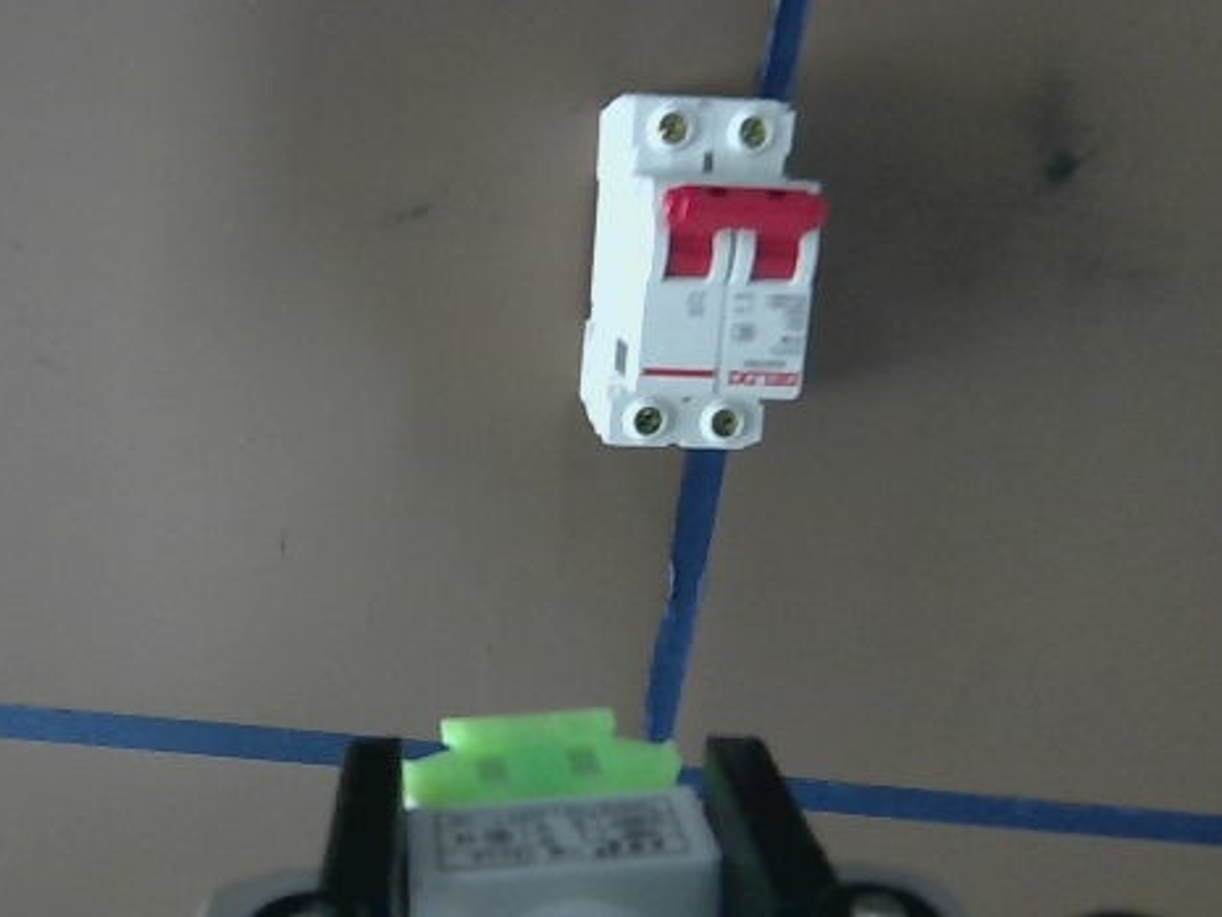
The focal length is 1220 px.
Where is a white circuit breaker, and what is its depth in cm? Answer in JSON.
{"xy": [702, 224], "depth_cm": 23.5}
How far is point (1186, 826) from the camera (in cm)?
34.9
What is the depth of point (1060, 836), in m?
0.347
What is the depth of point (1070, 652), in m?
0.336
